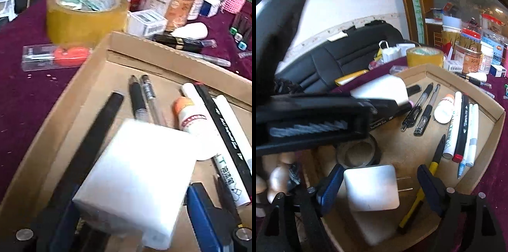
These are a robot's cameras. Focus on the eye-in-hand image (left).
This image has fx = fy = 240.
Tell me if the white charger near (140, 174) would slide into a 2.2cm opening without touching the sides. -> no
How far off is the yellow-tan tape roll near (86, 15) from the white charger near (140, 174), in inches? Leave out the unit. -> 8.1
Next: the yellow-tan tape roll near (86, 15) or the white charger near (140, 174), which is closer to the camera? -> white charger
